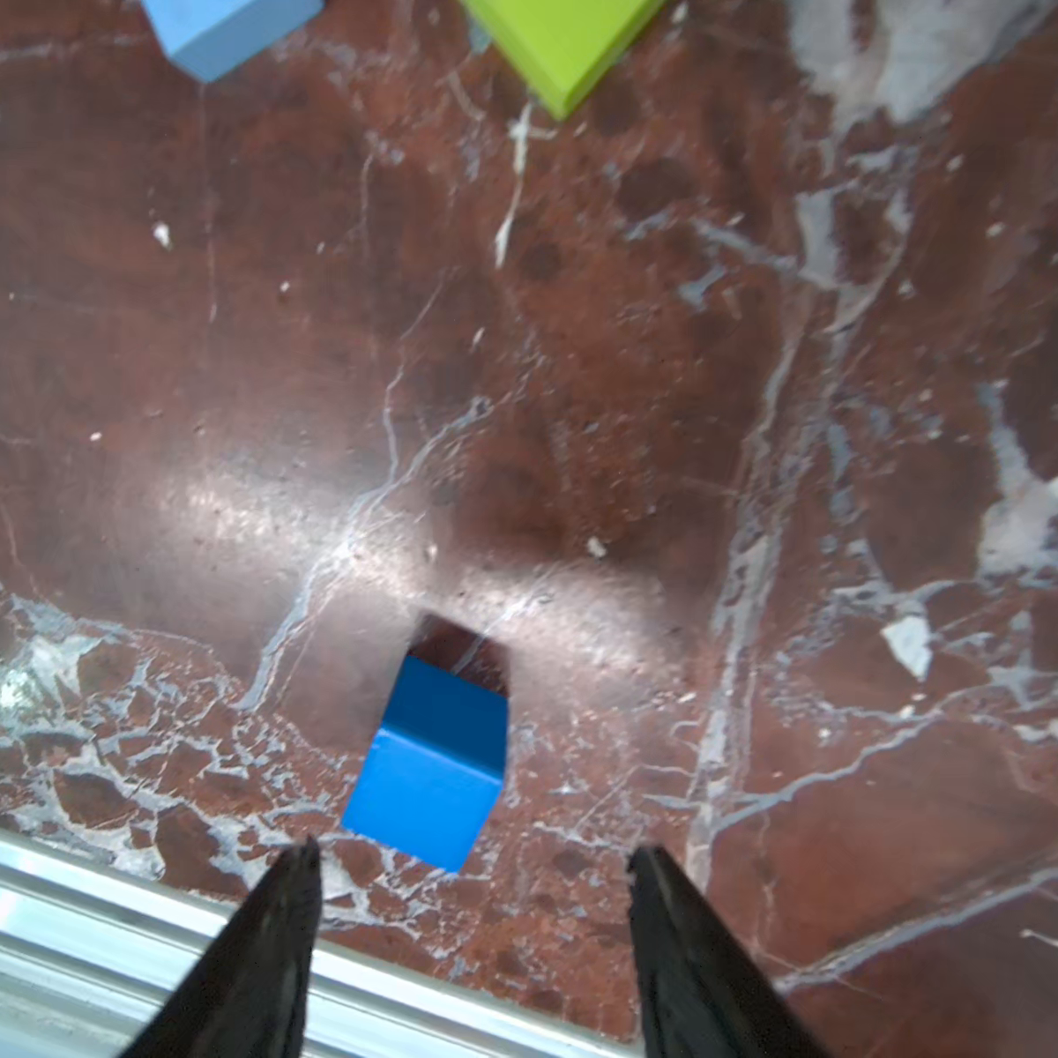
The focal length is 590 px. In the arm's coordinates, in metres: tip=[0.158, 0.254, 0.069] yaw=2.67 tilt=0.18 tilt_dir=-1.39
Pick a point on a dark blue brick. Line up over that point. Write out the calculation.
Dark blue brick: at (433, 769)
Going straight down, the gripper lands at: (505, 659)
Gap right in the image ≈ -0.013 m
Gap up in the image ≈ -0.009 m
Image right, in the arm's axes = (cos(yaw), sin(yaw)) = (cos(2.67), sin(2.67)) = (-0.891, 0.454)
Image up, in the arm's axes = (-sin(yaw), cos(yaw)) = (-0.454, -0.891)
Move = gap right × image right + gap up × image up = -0.013 × (-0.891, 0.454) + (-0.009) × (-0.454, -0.891) = (0.016, 0.002) m
Goal = tip + move = (0.158, 0.254) + (0.016, 0.002) = (0.174, 0.256) m
Length of the move = √(0.016² + 0.002²) = 0.016 m
Lined up before moving (within 0.02 m)? 0.016 < 0.02, so yes
